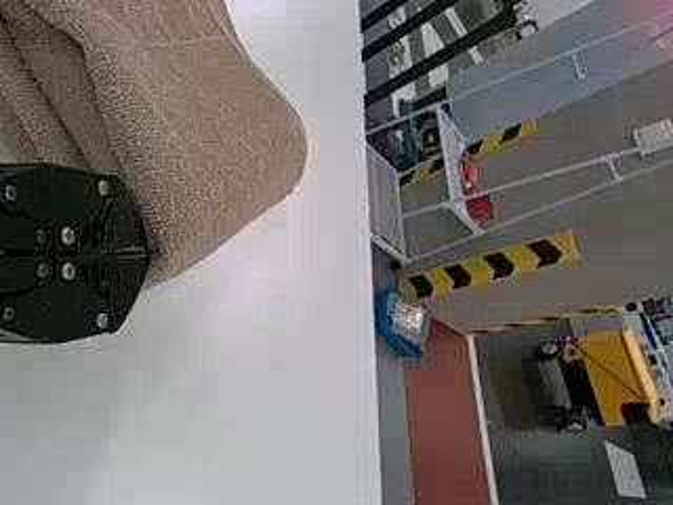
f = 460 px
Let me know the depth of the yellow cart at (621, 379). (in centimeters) Roughly 385.7 cm
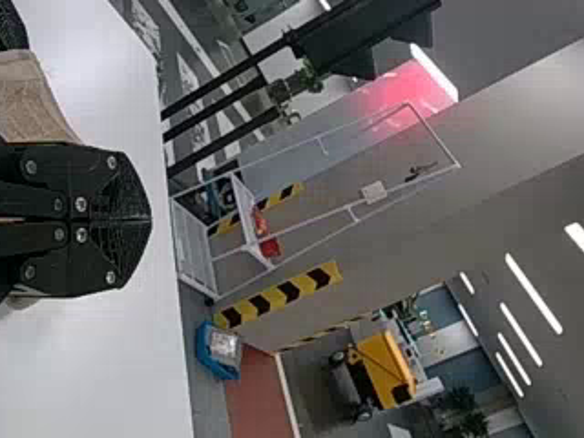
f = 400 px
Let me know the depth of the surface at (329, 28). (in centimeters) Roughly 203.2 cm
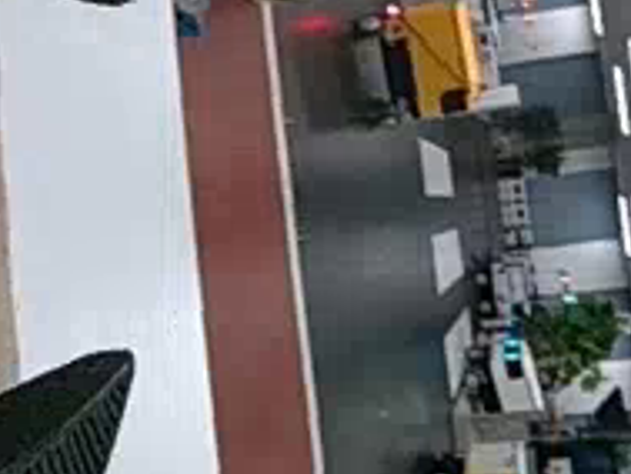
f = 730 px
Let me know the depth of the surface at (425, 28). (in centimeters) Roughly 454.9 cm
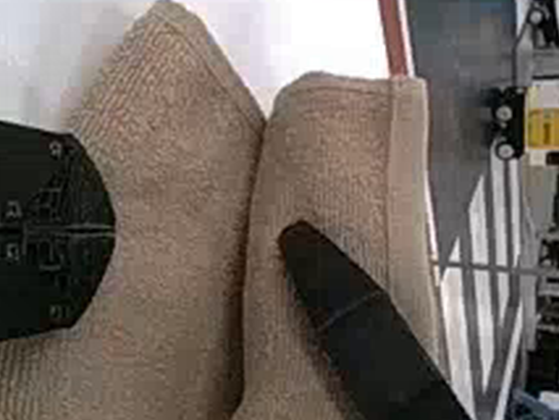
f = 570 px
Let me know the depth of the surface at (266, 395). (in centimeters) Roughly 20.5 cm
